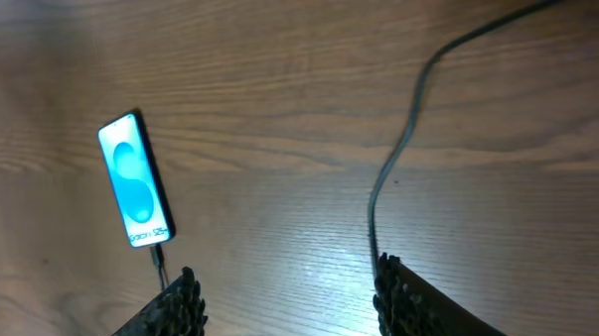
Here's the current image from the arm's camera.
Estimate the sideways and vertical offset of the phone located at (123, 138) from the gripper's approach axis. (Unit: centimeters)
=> left: 18.6 centimeters, down: 4.6 centimeters
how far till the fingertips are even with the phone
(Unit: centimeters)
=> 29.4 centimeters
